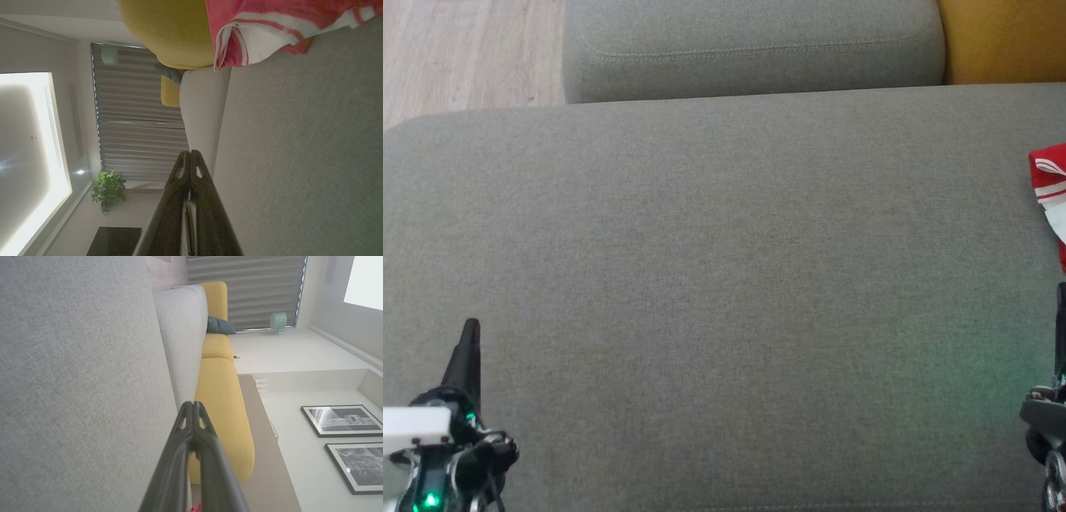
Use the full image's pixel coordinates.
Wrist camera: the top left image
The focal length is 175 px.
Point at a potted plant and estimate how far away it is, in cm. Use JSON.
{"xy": [107, 188], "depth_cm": 340.8}
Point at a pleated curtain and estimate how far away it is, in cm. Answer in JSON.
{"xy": [138, 117], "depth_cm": 382.2}
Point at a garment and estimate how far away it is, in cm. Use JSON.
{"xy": [262, 24], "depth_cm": 14.0}
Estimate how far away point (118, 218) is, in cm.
322.9
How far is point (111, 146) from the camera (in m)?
4.033
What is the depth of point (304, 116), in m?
0.156
